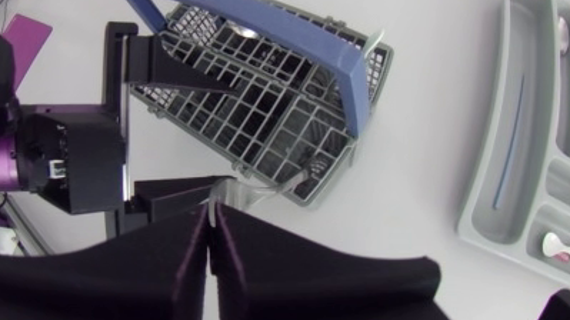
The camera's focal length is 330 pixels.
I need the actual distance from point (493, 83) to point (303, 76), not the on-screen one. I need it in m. ~0.271 m.
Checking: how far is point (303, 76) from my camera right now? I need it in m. ~0.255 m.
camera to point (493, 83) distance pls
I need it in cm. ~34.4 cm.
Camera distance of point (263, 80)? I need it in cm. ~25.9 cm.
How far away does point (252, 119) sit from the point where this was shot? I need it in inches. ~10.2 in.
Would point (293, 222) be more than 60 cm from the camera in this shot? No.
